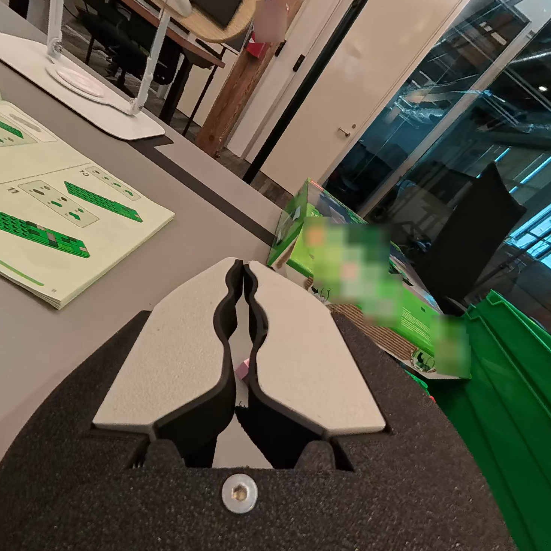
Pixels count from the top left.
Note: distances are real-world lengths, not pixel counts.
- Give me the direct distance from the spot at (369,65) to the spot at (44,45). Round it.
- The actual distance between the spot at (369,65) and the spot at (44,45) is close to 357 cm.
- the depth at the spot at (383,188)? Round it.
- In this image, the depth of the spot at (383,188) is roughly 373 cm.
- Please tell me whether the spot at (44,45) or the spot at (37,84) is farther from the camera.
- Out of the spot at (44,45) and the spot at (37,84), the one further from the camera is the spot at (44,45).
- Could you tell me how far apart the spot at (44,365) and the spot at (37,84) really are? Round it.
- In the real scene, the spot at (44,365) and the spot at (37,84) are separated by 38 cm, point to point.
